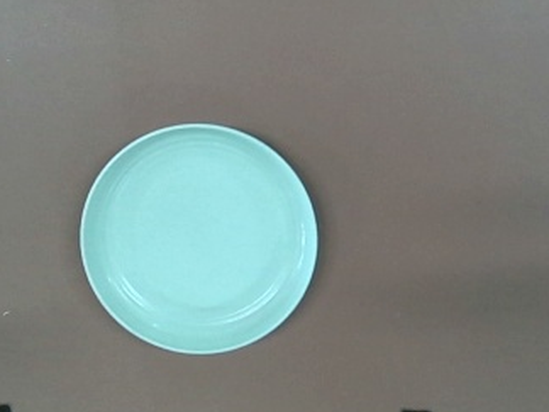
Can you tell how far the point at column 33, row 277 is from the camera in centimeters? Spell it out.
Answer:
fifty-eight centimetres
Is the point at column 209, row 278 less than 40 centimetres away from where the picture was taken?
Answer:
no
How far back from the lens is the point at column 97, row 307 in centimeters? Spell it out.
Answer:
fifty-eight centimetres
How much distance separates the camera from the point at column 246, row 170 in centimeters? Spell it out.
Answer:
fifty-five centimetres
camera to the point at column 385, row 243 distance pls
I need it in centimeters. Spell it out.
Answer:
fifty-seven centimetres
Say the depth of the point at column 316, row 99. I need it in centimeters. Spell it out.
Answer:
fifty-five centimetres
camera to the point at column 43, row 306 distance pls
I need it in centimeters. Spell it out.
Answer:
fifty-eight centimetres
